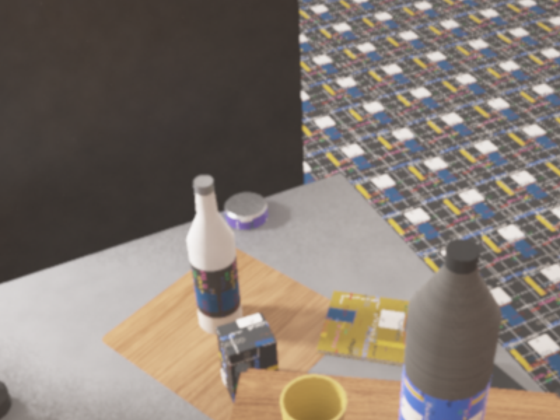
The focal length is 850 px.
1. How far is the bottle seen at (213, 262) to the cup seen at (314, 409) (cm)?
Somewhere around 47 centimetres.
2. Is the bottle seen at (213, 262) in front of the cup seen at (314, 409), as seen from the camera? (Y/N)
N
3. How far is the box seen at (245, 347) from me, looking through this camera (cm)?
It's 127 centimetres away.
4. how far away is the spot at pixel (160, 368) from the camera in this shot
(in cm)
Approximately 141 centimetres.
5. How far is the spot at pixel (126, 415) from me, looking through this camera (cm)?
Somewhere near 133 centimetres.
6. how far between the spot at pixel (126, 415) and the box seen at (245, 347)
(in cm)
Just about 23 centimetres.
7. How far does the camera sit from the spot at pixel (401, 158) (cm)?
I'd say 291 centimetres.
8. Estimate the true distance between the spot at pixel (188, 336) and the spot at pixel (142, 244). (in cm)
Just about 27 centimetres.
